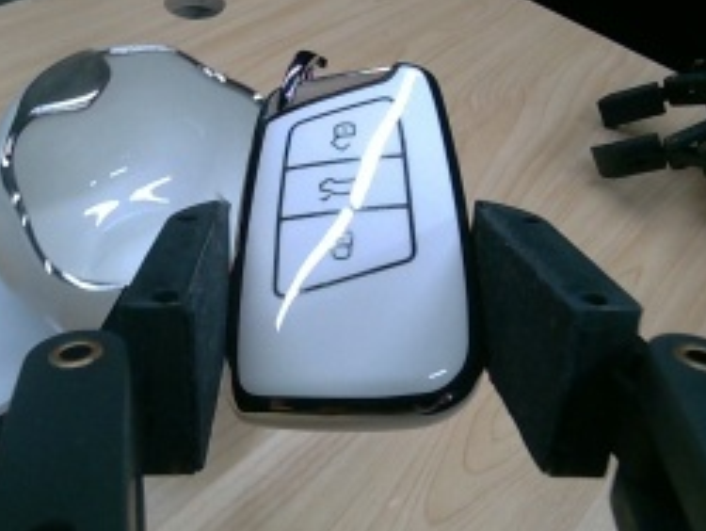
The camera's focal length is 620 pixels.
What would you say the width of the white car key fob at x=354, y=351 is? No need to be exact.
4 cm.
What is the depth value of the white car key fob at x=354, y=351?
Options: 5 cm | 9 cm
9 cm
